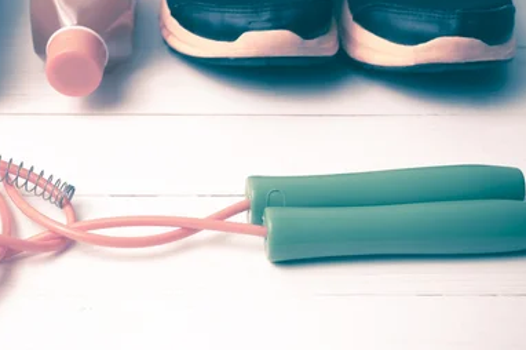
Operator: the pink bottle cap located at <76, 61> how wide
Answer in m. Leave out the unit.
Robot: 0.034
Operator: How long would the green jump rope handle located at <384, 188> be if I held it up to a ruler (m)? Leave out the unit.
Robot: 0.145
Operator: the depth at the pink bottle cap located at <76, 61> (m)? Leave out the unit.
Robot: 0.690
